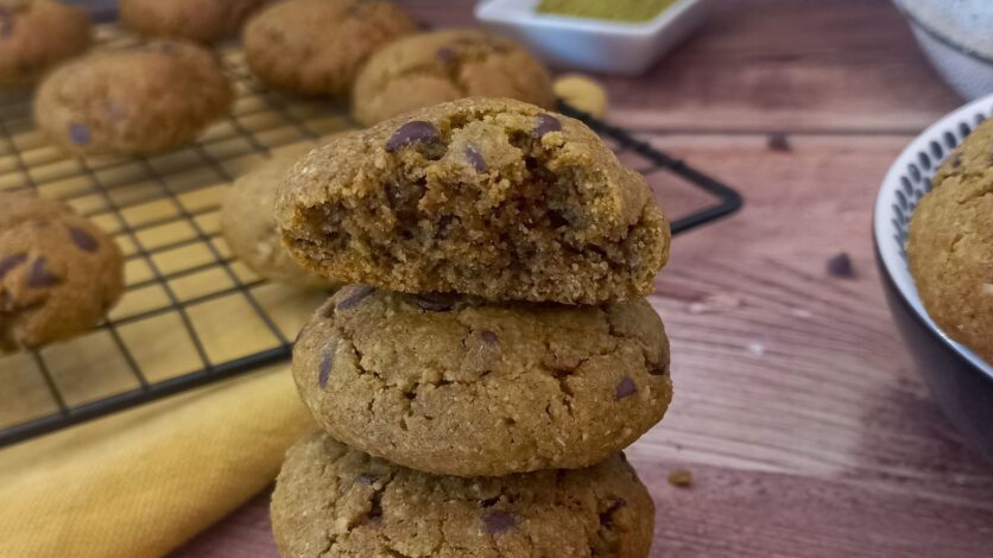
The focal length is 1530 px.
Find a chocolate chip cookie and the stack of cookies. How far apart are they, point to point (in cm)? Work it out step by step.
Chocolate chip cookie: pixel (476, 207), depth ≈ 22.7 cm
Stack of cookies: pixel (470, 425), depth ≈ 23.7 cm
Gap in the image plane ≈ 3.2 cm
Depth gap = 23.7 - 22.7 = 1.0 cm
Total distance = sqrt(gap in the image plane^2 + depth gap^2) = sqrt(3.2^2 + 1.0^2) = 3.4 cm
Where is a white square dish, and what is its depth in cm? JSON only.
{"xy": [603, 33], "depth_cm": 48.6}
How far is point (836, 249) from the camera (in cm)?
39.7
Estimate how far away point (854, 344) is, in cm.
36.0
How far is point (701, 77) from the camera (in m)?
0.505
